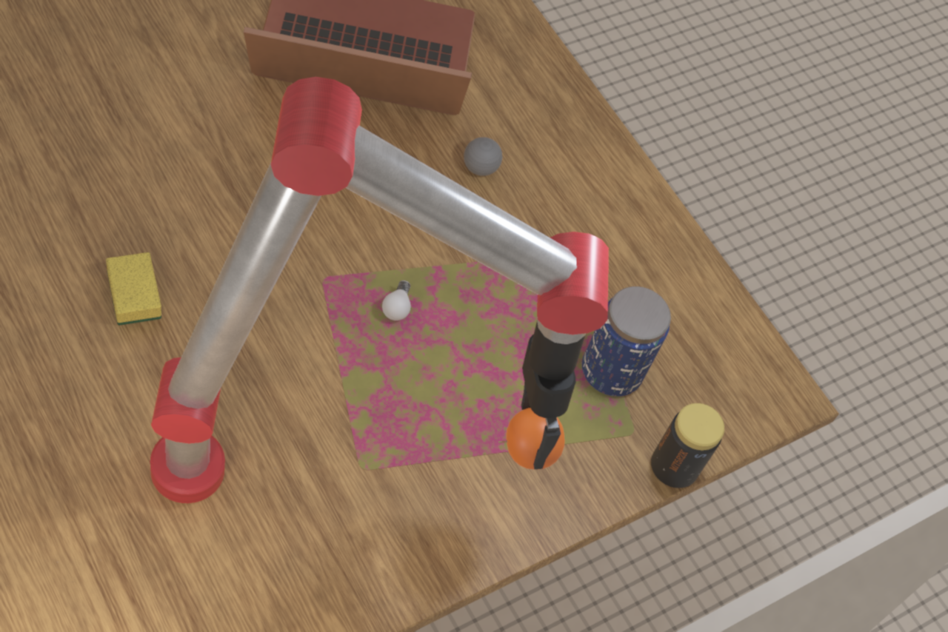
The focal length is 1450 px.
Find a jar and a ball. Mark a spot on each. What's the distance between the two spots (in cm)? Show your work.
Jar: at (687, 445), depth ≈ 183.5 cm
Ball: at (483, 156), depth ≈ 210.6 cm
Difference in the image plane ≈ 47.2 cm
Depth difference = 210.6 − 183.5 = 27.1 cm
Straight-line distance = √(difference in the image plane² + depth difference²) = √(47.2² + 27.1²) = 54.4 cm
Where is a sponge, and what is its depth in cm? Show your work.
Position in the image: (133, 288)
Edges: (127, 255), (140, 321)
Size in the image = √((140 − 127)² + (321 − 255)²) = 67 px
True size ≈ 9.3 cm
Distance from the camera = focal length × true size ÷ size in the image = 1450 × 9.3 ÷ 67 = 201.3 cm
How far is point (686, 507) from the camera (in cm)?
288.4
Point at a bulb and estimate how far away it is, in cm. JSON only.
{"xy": [398, 302], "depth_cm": 196.2}
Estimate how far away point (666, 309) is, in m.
1.89
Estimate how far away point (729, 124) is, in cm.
344.6
